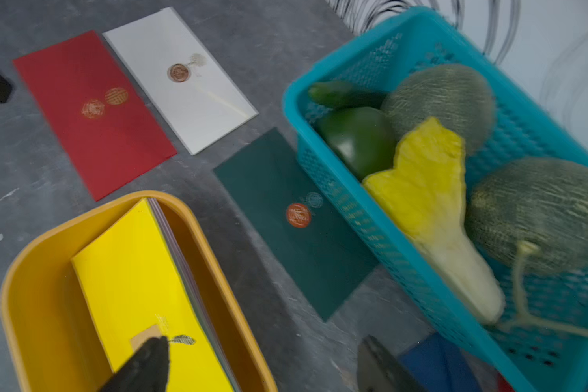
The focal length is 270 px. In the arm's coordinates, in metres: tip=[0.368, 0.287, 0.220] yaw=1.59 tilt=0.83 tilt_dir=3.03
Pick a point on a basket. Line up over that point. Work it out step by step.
Basket: pixel (549, 364)
Where the gripper would land: (234, 319)
Offset right in the picture ≈ 0.279 m
Offset up in the picture ≈ -0.029 m
Picture right, in the arm's axes = (cos(yaw), sin(yaw)) = (cos(1.59), sin(1.59)) = (-0.019, 1.000)
Picture up, in the arm's axes = (-sin(yaw), cos(yaw)) = (-1.000, -0.019)
Move = offset right * picture right + offset up * picture up = 0.279 * (-0.019, 1.000) + (-0.029) * (-1.000, -0.019) = (0.024, 0.280) m
Goal = tip + move = (0.368, 0.287) + (0.024, 0.280) = (0.392, 0.567) m
Length of the move = sqrt(0.024^2 + 0.280^2) = 0.281 m
Lined up before moving (within 0.02 m)? 0.281 >= 0.02, so no
